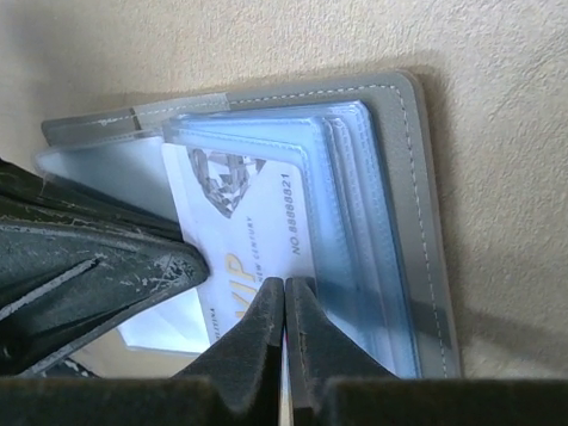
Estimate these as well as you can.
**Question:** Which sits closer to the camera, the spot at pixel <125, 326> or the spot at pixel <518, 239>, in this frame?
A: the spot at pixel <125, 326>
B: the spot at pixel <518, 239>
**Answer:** B

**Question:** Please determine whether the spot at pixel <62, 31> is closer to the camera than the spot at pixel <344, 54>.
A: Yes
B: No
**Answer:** B

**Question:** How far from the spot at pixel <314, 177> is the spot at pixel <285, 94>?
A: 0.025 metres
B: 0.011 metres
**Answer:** A

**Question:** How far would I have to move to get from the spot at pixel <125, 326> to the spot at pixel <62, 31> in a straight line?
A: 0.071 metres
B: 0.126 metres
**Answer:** B

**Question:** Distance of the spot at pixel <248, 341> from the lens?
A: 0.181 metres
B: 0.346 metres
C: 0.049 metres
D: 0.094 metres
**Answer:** D

